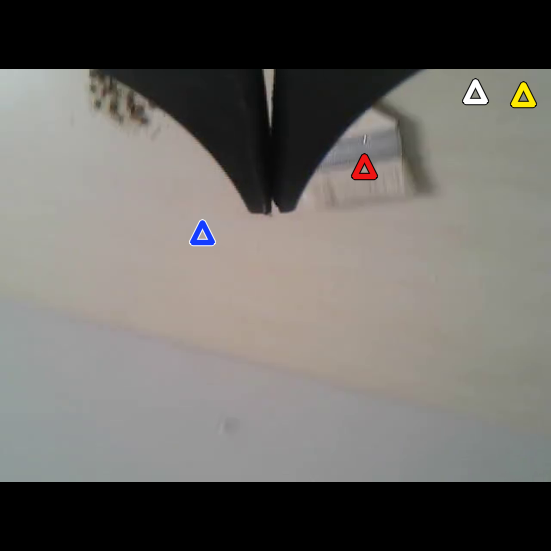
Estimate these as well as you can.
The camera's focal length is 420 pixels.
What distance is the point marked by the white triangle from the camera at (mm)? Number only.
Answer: 328
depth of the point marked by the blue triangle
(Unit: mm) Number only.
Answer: 491
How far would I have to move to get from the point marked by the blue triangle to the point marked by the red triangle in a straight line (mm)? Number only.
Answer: 202
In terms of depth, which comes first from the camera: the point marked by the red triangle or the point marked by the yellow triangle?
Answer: point marked by the yellow triangle
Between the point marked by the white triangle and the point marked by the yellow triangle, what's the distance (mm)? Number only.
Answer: 33
